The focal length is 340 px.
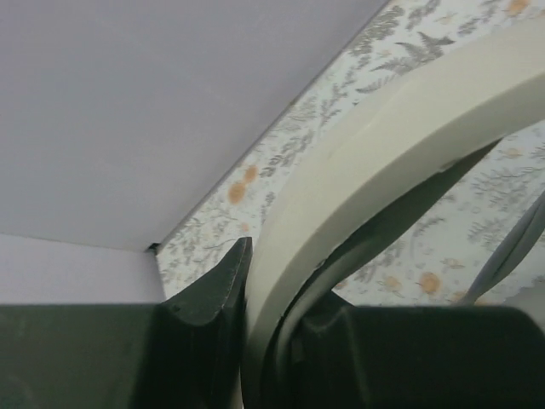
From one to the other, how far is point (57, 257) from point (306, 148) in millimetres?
459

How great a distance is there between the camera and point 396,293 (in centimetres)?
35.1

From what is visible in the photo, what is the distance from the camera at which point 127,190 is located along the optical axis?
22.28 inches

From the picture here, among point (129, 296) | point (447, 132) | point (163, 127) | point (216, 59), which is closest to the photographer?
point (447, 132)

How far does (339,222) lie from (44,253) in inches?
24.81

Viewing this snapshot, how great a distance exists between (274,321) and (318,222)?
0.03 meters

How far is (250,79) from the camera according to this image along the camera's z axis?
1.609 feet

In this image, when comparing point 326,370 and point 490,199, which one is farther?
point 490,199

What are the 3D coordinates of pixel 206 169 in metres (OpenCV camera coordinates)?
(-0.105, -0.068, 0.593)

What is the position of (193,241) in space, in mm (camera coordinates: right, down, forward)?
(-130, 61, 604)

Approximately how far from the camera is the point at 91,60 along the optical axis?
0.40 meters

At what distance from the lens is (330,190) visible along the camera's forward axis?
7.4cm

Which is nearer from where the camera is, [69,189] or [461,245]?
[461,245]

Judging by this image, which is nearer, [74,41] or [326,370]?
[326,370]

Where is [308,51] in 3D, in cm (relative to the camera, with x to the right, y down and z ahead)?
(6.3, -22.8, 48.6)

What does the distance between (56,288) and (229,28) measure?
1.560 ft

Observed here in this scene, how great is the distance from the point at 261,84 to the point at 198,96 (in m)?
0.10

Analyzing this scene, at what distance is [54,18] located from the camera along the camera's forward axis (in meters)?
0.35

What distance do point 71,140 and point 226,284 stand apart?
46.7 centimetres

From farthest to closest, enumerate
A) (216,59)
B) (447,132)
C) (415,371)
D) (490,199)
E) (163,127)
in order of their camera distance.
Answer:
(163,127) > (216,59) > (490,199) > (447,132) > (415,371)

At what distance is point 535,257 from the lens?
28.2 cm

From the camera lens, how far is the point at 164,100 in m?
0.47

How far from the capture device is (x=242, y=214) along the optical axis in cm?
53.6
